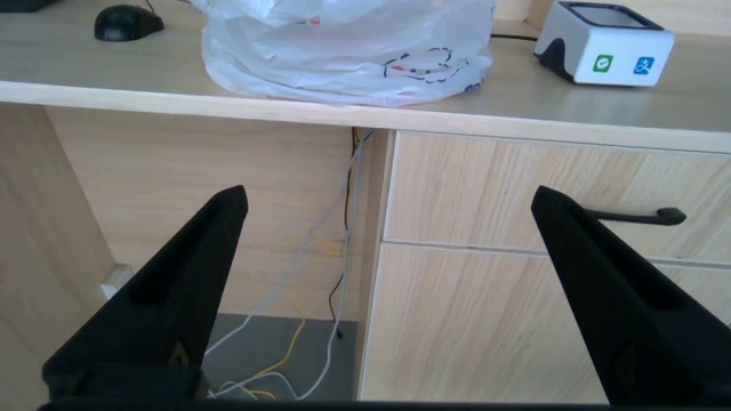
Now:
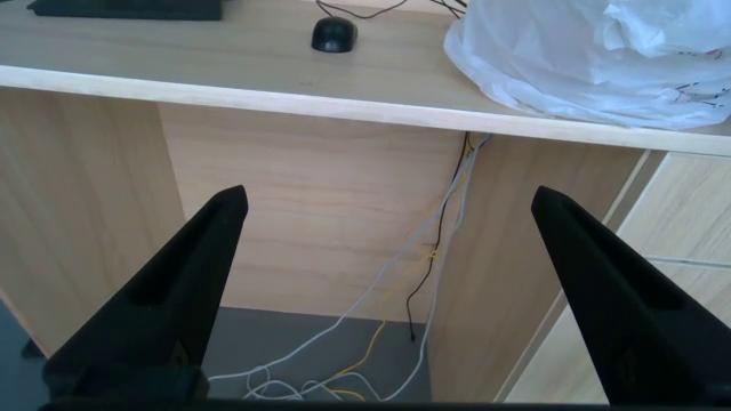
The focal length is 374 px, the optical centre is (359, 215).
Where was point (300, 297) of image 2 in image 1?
[229, 297]
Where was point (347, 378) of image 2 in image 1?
[268, 378]
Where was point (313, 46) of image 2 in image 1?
[95, 35]
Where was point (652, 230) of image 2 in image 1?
[422, 215]
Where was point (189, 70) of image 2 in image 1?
out of view
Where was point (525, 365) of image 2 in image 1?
[362, 361]
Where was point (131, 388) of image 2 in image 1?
on the gripper
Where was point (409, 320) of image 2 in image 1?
[333, 318]
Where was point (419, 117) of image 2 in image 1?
[129, 102]
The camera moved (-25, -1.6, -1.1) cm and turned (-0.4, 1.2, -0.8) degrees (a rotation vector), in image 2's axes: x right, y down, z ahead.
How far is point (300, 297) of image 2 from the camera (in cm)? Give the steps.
Same point in image 1: (229, 297)
Lens distortion: small
Corrected for the turn = (229, 297) rotated by (0.4, -1.2, 0.8) degrees = (219, 293)
Parallax in x = 219 - 300 = -81 px
Pixels from centre = 219 - 359 = -140 px
Depth = (focal length * move right - pixels from centre * move ahead) / parallax = (374 * (-25) - (-140) * (-1.1)) / (-81) = (-9350 - 154) / (-81) = -9504 / (-81) = 117.3 cm
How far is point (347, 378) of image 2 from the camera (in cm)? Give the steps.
Same point in image 1: (268, 378)
Lens distortion: small
Corrected for the turn = (268, 378) rotated by (0.4, -1.2, 0.8) degrees = (258, 374)
Parallax in x = 258 - 347 = -89 px
Pixels from centre = 258 - 359 = -101 px
Depth = (focal length * move right - pixels from centre * move ahead) / parallax = (374 * (-25) - (-101) * (-1.1)) / (-89) = (-9350 - 111.1) / (-89) = -9461.1 / (-89) = 106.3 cm
